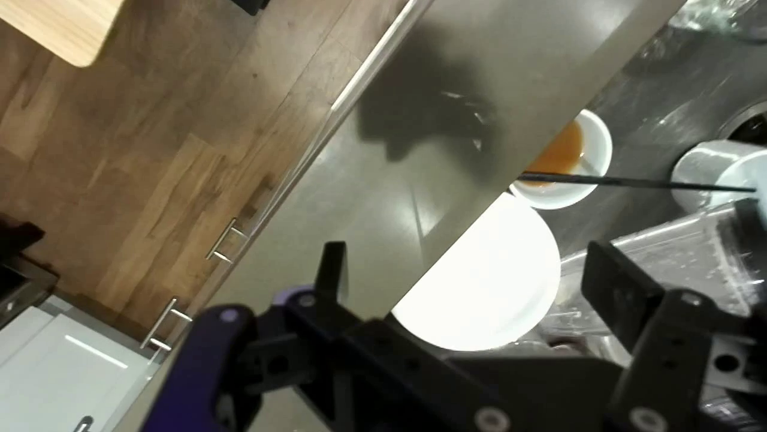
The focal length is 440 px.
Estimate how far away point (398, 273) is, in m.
0.266
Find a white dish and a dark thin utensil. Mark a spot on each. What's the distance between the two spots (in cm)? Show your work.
White dish: at (480, 299), depth ≈ 41.4 cm
Dark thin utensil: at (549, 176), depth ≈ 35.9 cm
Difference in the image plane ≈ 11.9 cm
Depth difference = 41.4 − 35.9 = 5.5 cm
Distance = √(difference in the image plane² + depth difference²) = √(11.9² + 5.5²) = 13.1 cm
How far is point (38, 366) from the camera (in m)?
1.174
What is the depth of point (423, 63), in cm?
21.6
